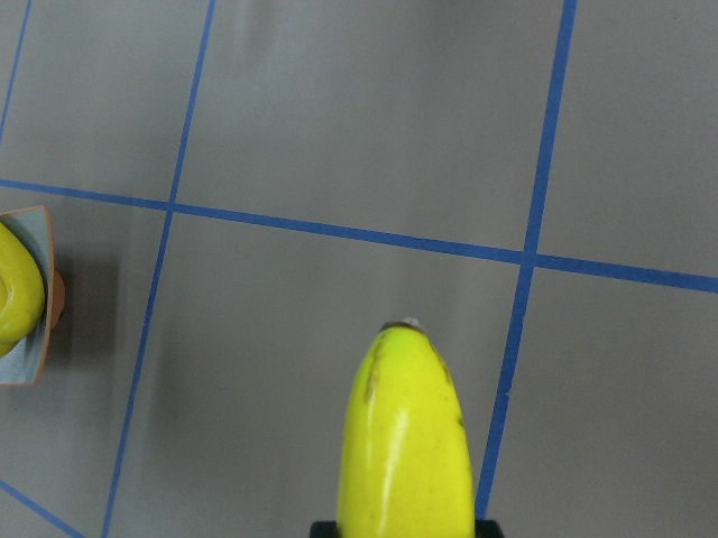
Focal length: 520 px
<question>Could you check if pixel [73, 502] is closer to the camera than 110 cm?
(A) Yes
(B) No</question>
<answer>A</answer>
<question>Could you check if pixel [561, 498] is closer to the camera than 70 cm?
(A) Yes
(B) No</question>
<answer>A</answer>
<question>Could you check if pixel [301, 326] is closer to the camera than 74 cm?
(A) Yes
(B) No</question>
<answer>A</answer>
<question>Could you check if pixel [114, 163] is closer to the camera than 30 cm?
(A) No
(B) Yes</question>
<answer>A</answer>
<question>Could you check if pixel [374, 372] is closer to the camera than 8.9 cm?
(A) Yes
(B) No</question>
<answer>B</answer>
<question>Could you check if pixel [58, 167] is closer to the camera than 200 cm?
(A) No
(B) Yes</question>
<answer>B</answer>
